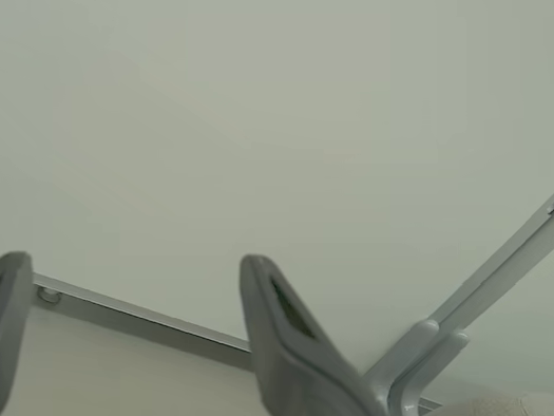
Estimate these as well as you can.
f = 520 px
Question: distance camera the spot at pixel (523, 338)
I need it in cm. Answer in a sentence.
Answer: The camera is separated from the spot at pixel (523, 338) by 98.4 centimeters.

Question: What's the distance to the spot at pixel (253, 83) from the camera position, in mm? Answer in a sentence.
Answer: The distance from the camera to the spot at pixel (253, 83) is 614 millimeters.

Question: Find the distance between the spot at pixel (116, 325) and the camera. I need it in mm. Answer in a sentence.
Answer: The z-distance from the camera to the spot at pixel (116, 325) is 799 millimeters.

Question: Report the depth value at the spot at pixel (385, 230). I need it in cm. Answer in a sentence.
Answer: The spot at pixel (385, 230) lies at roughly 78.3 centimeters from the camera.

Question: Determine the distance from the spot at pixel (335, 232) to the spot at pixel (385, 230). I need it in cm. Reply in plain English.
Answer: Straight-line distance, the spot at pixel (335, 232) to the spot at pixel (385, 230): 7.1 centimeters.

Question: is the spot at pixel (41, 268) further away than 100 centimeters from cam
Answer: no

